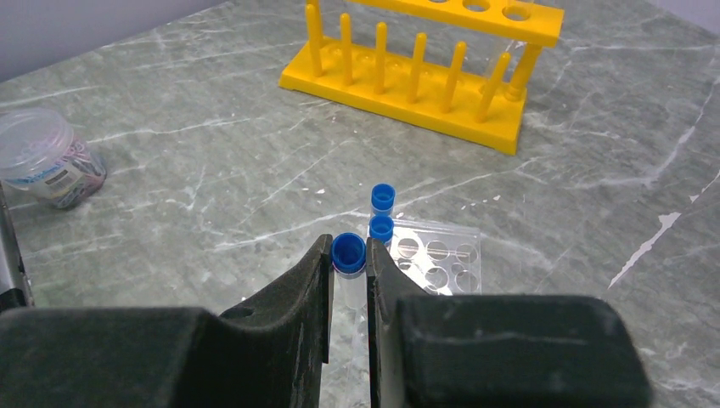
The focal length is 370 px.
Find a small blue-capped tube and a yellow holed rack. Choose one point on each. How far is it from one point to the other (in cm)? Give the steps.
Small blue-capped tube: at (383, 191), depth ≈ 20.1 cm
Yellow holed rack: at (466, 105), depth ≈ 33.9 cm
Difference in the image plane ≈ 11.7 cm
Depth difference = 33.9 − 20.1 = 13.8 cm
Total distance = √(difference in the image plane² + depth difference²) = √(11.7² + 13.8²) = 18.1 cm
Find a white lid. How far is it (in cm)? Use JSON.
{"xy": [36, 132], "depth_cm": 26.6}
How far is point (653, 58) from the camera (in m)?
0.403
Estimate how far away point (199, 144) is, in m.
0.330
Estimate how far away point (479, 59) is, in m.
0.398
